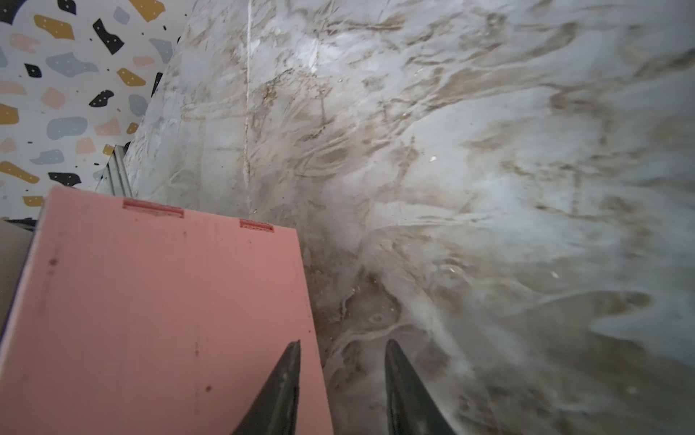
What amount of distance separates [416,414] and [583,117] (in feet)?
0.438

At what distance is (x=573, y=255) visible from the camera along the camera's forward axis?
0.101 m

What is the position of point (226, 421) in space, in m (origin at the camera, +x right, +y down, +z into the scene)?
(-0.042, 0.072, 0.090)

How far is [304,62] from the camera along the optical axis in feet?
0.735

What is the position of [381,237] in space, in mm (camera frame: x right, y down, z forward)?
(24, 13, 149)

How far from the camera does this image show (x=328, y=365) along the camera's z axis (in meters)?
0.150

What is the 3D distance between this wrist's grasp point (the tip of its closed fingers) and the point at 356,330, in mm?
53

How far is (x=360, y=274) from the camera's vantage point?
151 millimetres

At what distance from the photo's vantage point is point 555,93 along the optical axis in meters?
0.116

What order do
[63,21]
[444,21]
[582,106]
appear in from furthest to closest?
[63,21]
[444,21]
[582,106]

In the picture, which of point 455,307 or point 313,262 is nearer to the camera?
point 455,307

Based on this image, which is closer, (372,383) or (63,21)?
(372,383)

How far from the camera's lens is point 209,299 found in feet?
0.350

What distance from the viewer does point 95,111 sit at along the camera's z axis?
463 mm

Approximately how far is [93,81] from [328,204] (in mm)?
560

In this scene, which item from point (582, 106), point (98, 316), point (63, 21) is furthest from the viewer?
point (63, 21)

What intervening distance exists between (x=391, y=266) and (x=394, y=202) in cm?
3.6

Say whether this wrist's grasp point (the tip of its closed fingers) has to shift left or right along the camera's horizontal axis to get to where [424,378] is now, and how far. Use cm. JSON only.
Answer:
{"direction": "right", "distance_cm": 4.2}

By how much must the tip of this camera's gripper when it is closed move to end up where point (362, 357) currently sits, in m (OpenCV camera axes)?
(0.013, 0.026, 0.045)

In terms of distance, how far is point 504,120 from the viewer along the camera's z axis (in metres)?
0.125

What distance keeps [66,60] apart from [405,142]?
0.601 m

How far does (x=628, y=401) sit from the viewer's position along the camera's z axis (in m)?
0.086

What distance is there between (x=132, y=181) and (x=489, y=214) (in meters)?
0.519

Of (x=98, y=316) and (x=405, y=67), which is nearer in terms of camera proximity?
(x=98, y=316)

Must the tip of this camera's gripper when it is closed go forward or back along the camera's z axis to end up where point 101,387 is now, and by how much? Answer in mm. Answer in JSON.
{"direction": "back", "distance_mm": 19}

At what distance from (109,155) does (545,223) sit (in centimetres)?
71.2

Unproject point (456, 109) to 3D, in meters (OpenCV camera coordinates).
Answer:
(0.066, -0.056, 0.140)
